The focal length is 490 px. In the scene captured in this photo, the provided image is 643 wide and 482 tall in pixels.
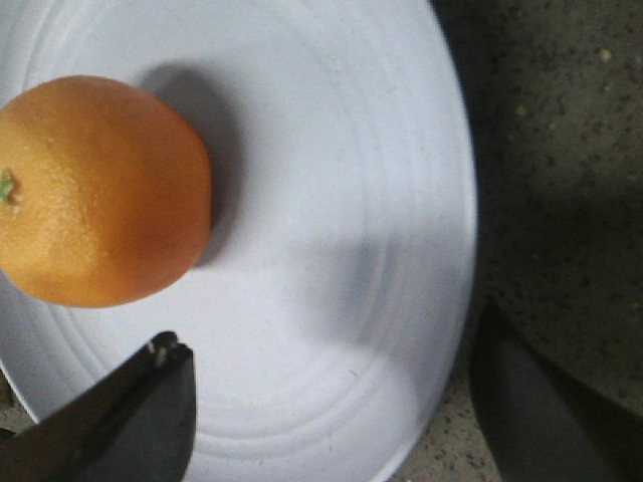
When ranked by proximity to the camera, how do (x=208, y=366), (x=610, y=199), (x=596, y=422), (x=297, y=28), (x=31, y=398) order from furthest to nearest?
(x=31, y=398) → (x=208, y=366) → (x=297, y=28) → (x=610, y=199) → (x=596, y=422)

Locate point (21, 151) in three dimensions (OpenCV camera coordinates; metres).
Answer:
(-0.081, -0.021, 0.136)

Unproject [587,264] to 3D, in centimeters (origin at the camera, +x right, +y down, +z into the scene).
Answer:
(6.9, 0.9, 12.8)

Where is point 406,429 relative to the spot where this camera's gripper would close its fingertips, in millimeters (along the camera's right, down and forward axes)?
(19, 19, 10)

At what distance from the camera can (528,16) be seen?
0.128 metres

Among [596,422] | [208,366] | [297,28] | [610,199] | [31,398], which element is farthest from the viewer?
[31,398]

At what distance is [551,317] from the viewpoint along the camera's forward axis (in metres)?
0.134

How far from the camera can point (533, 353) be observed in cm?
9.5

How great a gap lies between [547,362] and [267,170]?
10.7cm

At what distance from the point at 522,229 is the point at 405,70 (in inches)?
2.08

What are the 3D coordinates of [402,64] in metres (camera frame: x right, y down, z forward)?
(0.021, -0.042, 0.127)

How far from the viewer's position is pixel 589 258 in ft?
0.420

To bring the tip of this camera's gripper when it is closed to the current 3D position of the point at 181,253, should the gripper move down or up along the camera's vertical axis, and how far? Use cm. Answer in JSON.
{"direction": "up", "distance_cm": 2.4}

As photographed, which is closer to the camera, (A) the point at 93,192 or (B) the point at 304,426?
(A) the point at 93,192

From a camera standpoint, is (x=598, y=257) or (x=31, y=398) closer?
(x=598, y=257)

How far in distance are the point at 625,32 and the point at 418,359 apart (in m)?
0.095

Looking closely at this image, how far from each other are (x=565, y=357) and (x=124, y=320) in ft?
0.562

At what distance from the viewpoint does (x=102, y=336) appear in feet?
0.735

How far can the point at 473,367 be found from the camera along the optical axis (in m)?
0.114

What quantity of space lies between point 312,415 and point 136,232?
0.270ft

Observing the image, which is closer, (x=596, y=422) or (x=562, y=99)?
(x=596, y=422)

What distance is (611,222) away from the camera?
0.409 ft

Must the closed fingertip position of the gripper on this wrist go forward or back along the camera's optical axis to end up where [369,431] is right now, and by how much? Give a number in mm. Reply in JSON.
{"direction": "forward", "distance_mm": 26}

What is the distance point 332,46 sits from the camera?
0.482 ft

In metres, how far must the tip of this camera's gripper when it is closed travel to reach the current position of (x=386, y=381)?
0.033

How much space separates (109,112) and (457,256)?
0.330ft

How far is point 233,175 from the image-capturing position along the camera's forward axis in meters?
0.177
